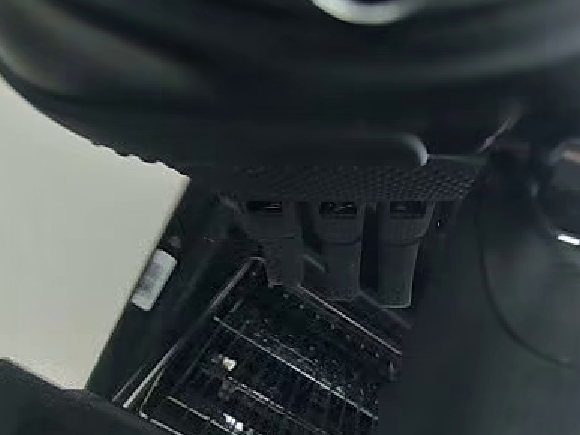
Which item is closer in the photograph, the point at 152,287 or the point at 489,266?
the point at 489,266

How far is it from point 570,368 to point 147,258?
401 mm

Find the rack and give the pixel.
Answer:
[249, 383]

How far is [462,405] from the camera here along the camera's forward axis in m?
0.062

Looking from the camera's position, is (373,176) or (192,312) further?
(192,312)

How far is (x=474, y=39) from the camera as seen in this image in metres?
0.047

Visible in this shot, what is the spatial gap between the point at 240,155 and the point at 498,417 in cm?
5.3

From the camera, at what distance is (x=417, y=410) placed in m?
0.070

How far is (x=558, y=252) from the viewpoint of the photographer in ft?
0.168

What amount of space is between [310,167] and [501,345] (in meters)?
0.037

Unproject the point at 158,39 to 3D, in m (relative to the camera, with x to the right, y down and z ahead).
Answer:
(-0.013, -0.018, 0.054)

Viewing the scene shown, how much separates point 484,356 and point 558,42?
3.9cm

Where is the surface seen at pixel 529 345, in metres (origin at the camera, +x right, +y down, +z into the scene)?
(0.031, 0.017, 0.054)

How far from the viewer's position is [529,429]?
0.057m

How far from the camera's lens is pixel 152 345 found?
45.6 centimetres

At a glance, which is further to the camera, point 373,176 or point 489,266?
point 373,176

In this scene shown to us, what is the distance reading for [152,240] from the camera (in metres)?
0.412

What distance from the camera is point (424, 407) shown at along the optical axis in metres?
0.069
